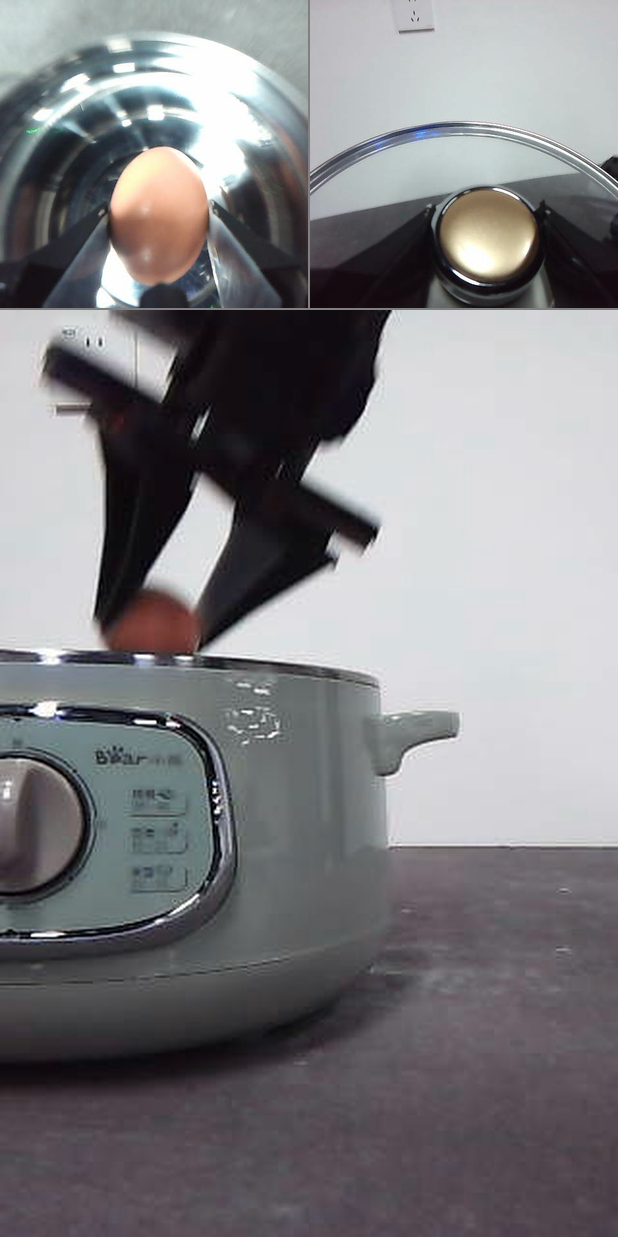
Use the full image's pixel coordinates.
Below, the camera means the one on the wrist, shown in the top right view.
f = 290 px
Depth comparison of the lid at (469, 131) and the spot at pixel (345, 88): the farther is the spot at pixel (345, 88).
From the camera, the spot at pixel (375, 186) is more distant than the spot at pixel (461, 263) by 64.2 centimeters.
The estimated distance from the lid at (469, 131) to the spot at pixel (578, 295) is 16.4 centimeters.
The distance from the camera to the spot at pixel (332, 129) is 74.0 centimeters.
distance from the spot at pixel (398, 87) to the spot at pixel (588, 264) is roughly 69.7 centimeters
